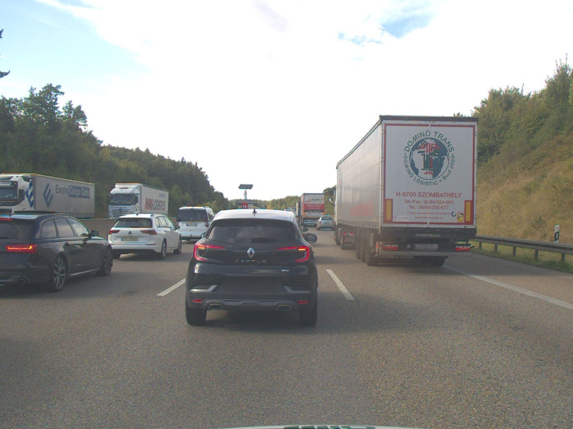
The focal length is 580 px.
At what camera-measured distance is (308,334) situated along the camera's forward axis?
7372mm

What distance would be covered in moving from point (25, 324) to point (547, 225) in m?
26.2

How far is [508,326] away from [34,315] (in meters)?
6.90

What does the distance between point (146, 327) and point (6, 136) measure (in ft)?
255

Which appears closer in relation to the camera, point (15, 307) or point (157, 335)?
point (157, 335)

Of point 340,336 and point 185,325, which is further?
point 185,325

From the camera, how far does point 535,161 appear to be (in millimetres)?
43412

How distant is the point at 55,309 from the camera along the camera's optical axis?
9.17 m

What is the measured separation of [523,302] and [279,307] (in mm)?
5296

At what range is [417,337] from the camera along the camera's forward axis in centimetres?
729

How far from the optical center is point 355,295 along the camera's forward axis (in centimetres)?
1104

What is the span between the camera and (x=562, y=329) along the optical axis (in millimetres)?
7854

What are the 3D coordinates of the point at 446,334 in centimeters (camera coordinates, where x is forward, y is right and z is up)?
(756, 211, -151)

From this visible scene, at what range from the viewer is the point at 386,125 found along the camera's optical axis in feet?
48.8

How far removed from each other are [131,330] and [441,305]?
207 inches

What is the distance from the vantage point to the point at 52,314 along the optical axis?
28.7 ft

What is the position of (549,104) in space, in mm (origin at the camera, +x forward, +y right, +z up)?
(54745, 25167, 10005)

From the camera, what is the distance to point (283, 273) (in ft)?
24.0

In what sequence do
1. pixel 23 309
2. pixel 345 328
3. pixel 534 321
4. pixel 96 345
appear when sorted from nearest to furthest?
pixel 96 345
pixel 345 328
pixel 534 321
pixel 23 309

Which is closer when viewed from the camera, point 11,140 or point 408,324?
point 408,324

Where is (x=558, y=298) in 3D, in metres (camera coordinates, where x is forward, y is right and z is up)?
(10.90, 5.18, -1.52)

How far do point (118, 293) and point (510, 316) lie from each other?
700 centimetres

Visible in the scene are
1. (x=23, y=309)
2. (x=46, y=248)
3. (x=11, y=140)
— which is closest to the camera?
(x=23, y=309)
